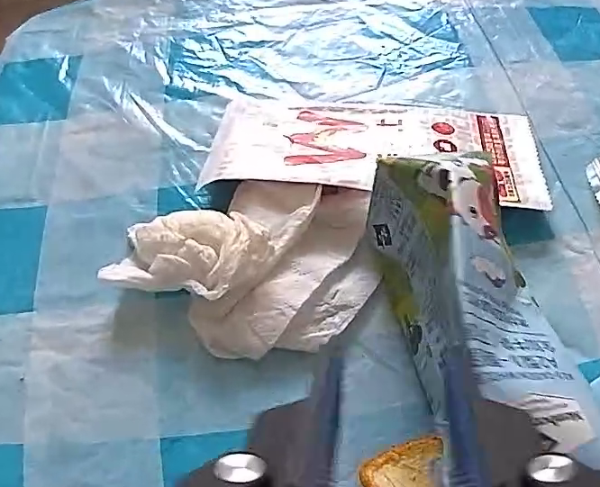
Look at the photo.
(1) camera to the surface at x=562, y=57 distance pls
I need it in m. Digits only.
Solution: 0.287
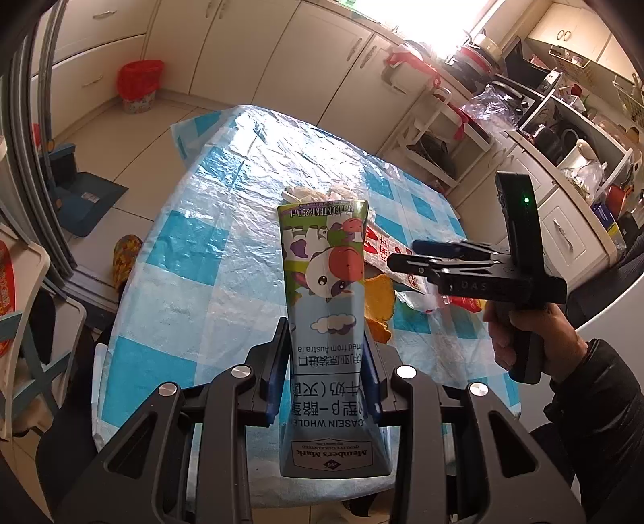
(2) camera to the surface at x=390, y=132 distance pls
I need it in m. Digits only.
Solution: 1.164
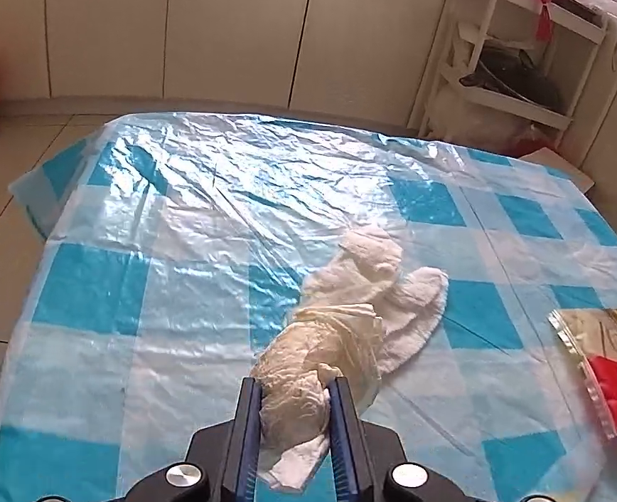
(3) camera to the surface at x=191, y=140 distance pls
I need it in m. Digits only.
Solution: 0.338
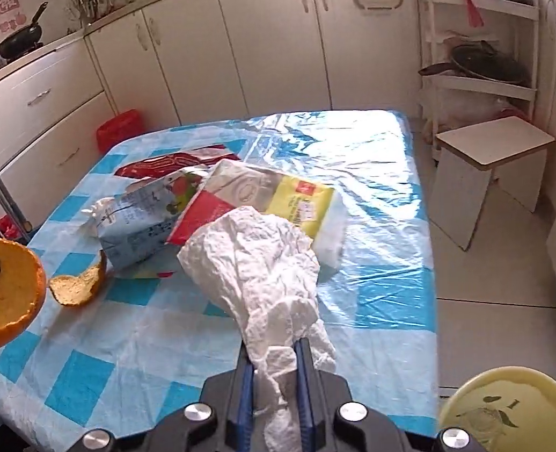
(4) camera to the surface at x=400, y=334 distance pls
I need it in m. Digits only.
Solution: 0.190
